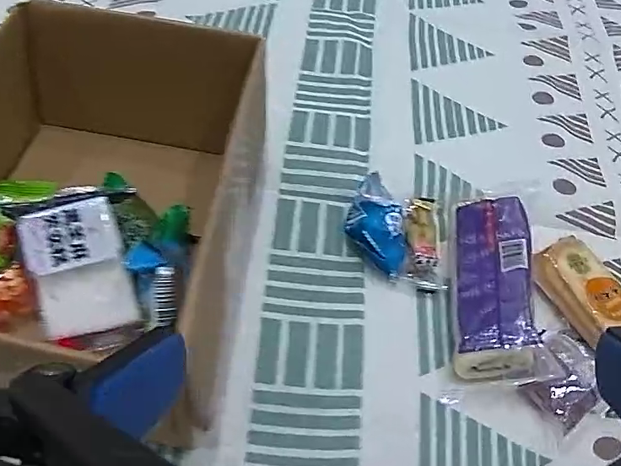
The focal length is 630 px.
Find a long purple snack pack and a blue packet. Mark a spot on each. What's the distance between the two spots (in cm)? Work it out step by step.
Long purple snack pack: pixel (492, 241), depth ≈ 36.4 cm
Blue packet: pixel (375, 217), depth ≈ 36.2 cm
Difference in the image plane ≈ 7.0 cm
Depth difference = 36.4 - 36.2 = 0.2 cm
Total distance = √(difference in the image plane² + depth difference²) = √(7.0² + 0.2²) = 7.0 cm
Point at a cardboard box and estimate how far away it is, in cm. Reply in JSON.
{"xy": [70, 95], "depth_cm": 36.4}
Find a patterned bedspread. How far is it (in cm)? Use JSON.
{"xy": [450, 68], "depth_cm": 50.7}
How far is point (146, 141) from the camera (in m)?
0.389
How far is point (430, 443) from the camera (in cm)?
30.2
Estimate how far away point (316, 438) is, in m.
0.293
